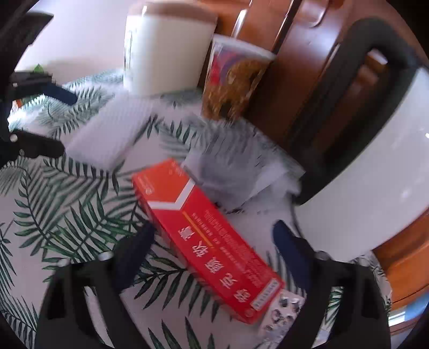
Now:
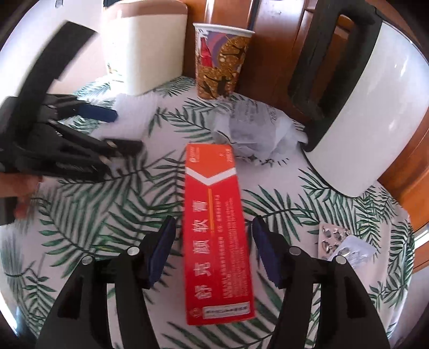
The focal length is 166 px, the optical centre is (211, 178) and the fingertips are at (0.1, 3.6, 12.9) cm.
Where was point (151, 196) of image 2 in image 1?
[109, 207]
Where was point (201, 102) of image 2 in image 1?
[202, 120]
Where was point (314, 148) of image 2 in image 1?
[305, 202]
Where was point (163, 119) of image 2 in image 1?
[154, 129]
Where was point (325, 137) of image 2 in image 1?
[321, 193]
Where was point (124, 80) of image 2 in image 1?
[134, 79]
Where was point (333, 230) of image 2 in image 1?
[292, 300]
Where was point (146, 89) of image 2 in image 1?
[155, 92]
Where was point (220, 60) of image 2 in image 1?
[229, 80]
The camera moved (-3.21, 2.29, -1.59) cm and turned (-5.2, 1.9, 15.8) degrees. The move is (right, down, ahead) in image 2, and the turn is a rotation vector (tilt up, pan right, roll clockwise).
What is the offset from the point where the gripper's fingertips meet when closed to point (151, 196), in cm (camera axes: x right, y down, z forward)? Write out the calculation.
Match in image 1: (109, 207)
Lens distortion: too large to triangulate
Estimated depth ≈ 14.5 cm
Right of the camera ≈ -5.6 cm
Down from the camera ≈ 1.7 cm
Offset = (right, down, depth) − fingertips = (-5.6, 1.7, 14.5) − (0.1, 3.6, 12.9) = (-5.7, -1.9, 1.6) cm
Between the fingers? no
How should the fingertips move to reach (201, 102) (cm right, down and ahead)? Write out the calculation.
Match in image 1: (202, 120)
Lens distortion: small
Corrected for the turn = (202, 120) rotated by (5.2, -1.9, -15.8) degrees = (178, 108)
Parallax in x = 178 − 201 = -23 px
Pixels from centre = 178 − 211 = -33 px
Depth = (focal length × move right − pixels from centre × move ahead) ÷ parallax = (166 × (-3.21) − (-33) × (-1.59)) ÷ (-23) = (-532.86 − 52.47) ÷ (-23) = -585.33 ÷ (-23) = 25.4 cm
Right of the camera ≈ -1.7 cm
Down from the camera ≈ -12.5 cm
Offset = (right, down, depth) − fingertips = (-1.7, -12.5, 25.4) − (0.1, 3.6, 12.9) = (-1.8, -16.1, 12.5) cm
Between the fingers? no
